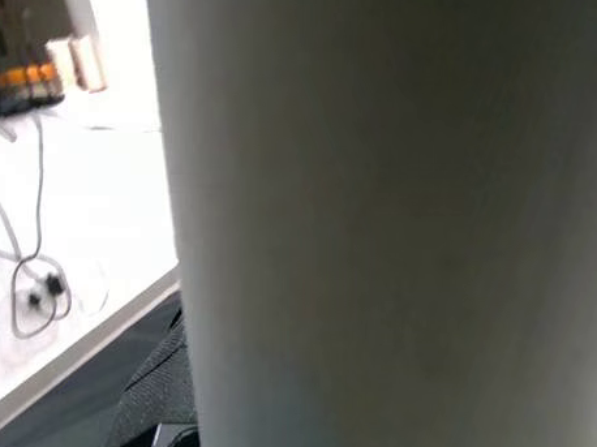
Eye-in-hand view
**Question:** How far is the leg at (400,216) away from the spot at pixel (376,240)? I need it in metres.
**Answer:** About 0.003 m.

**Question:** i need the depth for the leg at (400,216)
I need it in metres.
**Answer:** Its depth is about 0.044 m.

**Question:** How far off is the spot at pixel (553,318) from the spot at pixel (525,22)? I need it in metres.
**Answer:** Just about 0.026 m.

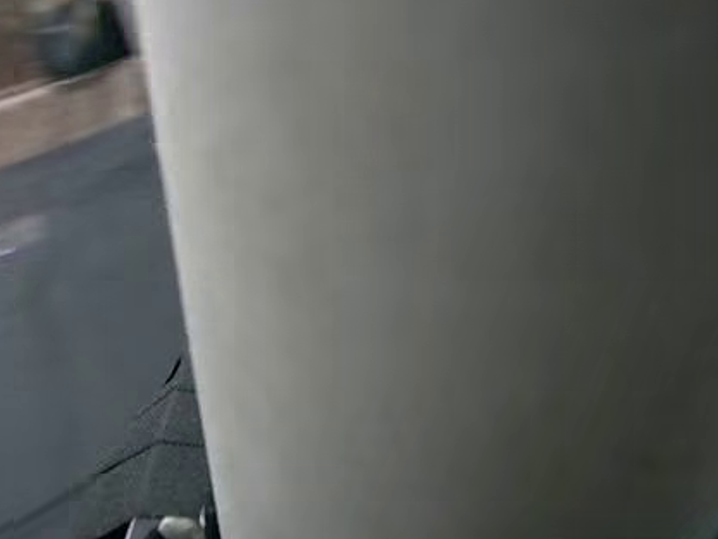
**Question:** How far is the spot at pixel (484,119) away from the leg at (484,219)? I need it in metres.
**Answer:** About 0.006 m.

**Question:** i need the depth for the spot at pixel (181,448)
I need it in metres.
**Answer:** Its depth is about 0.072 m.

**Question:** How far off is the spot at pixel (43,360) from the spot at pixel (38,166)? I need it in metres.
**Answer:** Just about 0.405 m.

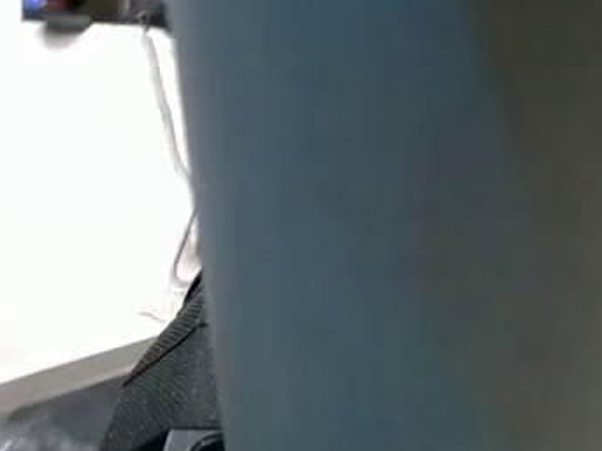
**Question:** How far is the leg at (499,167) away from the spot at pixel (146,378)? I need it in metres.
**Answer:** About 0.047 m.

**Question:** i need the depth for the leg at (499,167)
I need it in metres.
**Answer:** Its depth is about 0.044 m.

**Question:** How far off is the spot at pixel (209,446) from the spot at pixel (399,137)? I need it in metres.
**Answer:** Just about 0.039 m.

